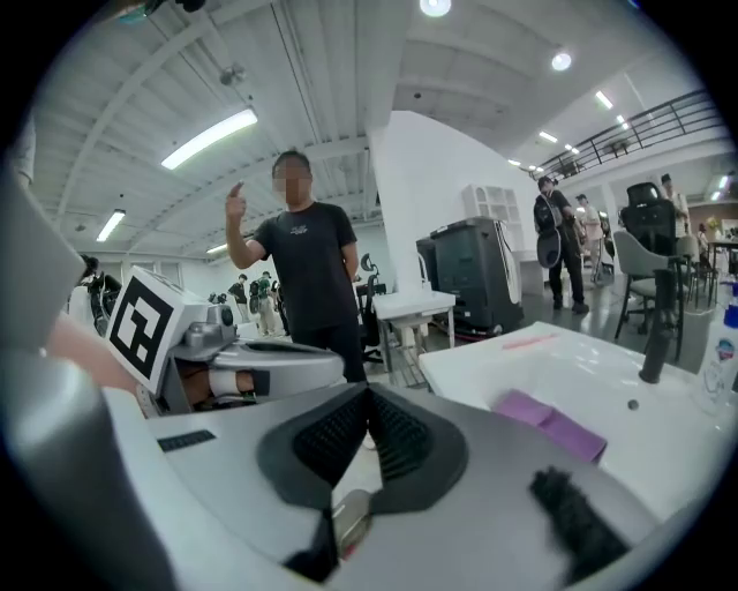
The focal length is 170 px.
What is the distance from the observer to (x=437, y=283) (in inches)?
70.76

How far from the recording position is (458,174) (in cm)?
233.8

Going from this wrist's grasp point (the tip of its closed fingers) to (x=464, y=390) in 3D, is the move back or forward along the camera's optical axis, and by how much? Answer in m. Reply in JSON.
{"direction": "forward", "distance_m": 0.149}

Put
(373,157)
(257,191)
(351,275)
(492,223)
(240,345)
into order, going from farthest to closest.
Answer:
1. (257,191)
2. (373,157)
3. (492,223)
4. (351,275)
5. (240,345)

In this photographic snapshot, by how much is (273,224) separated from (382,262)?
12.659ft

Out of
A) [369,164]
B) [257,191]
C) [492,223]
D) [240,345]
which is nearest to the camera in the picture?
[240,345]

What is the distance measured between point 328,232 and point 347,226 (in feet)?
0.377

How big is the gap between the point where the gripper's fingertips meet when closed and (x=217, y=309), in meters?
0.142

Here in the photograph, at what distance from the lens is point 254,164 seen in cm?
178.3

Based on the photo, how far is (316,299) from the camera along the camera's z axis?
79.3 cm

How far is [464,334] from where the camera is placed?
4.612 ft

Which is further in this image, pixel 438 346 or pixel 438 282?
pixel 438 282

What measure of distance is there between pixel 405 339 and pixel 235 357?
170.5 centimetres

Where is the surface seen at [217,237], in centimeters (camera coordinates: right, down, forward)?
(-401.5, -154.9, 342.9)

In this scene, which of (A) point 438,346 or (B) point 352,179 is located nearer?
(A) point 438,346

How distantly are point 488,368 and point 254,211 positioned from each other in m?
4.483

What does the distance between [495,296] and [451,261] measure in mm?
478

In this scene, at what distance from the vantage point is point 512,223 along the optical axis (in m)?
2.330

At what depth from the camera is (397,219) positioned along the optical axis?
1.615m

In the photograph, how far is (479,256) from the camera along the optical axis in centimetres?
123.6

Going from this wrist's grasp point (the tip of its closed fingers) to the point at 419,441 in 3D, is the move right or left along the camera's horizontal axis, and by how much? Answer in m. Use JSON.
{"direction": "right", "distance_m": 0.027}

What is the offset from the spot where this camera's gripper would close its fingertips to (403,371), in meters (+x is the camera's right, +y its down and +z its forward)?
(0.300, 0.689, 1.555)

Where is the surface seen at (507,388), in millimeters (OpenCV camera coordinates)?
(289, 196, 295)

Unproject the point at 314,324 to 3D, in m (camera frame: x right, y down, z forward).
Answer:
(-0.288, 0.132, 0.807)

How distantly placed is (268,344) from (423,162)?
3119 millimetres

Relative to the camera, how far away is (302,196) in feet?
2.353
